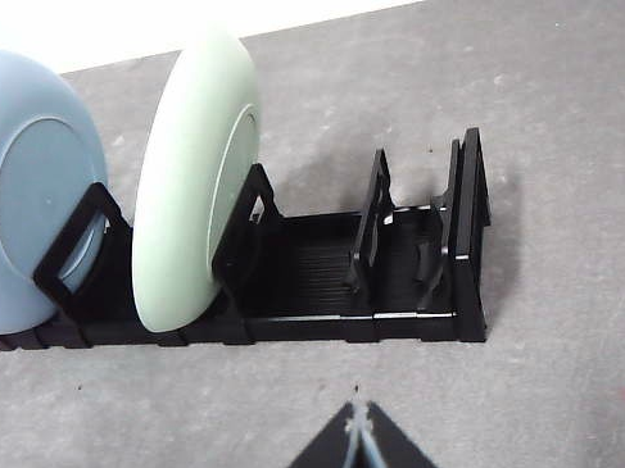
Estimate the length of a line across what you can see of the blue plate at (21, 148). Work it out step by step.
Actual size ≈ 18.8 cm
Opposite edges: (23, 57), (23, 328)
Size in the image = 328 − 57 = 271 px
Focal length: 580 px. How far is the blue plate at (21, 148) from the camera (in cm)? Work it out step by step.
Depth = focal length × actual size / size in the image = 580 × 18.8 / 271 = 40.2 cm
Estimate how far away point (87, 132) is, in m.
0.45
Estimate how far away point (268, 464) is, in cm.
35.5
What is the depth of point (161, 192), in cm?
28.7
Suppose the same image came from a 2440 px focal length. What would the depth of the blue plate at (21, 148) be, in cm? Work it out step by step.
Depth = focal length × actual size / size in the image = 2440 × 18.8 / 271 = 169.3 cm
